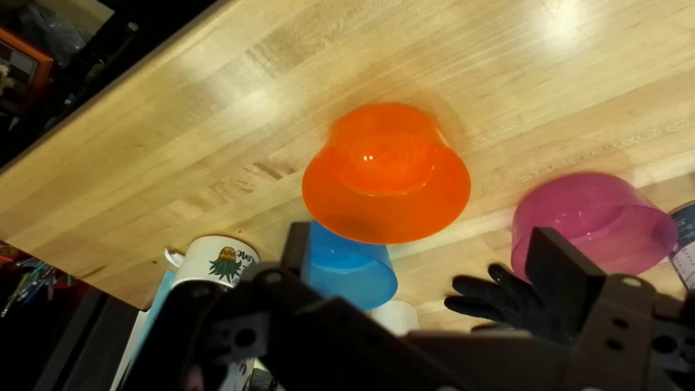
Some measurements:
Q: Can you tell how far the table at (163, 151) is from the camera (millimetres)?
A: around 329 mm
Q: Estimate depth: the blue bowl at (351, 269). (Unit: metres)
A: around 0.441 m
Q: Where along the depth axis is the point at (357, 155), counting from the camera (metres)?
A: around 0.318 m
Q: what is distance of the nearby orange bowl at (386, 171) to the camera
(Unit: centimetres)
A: around 32.9 cm
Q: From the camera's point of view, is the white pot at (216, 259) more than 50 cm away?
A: no
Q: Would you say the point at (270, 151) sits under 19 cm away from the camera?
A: no
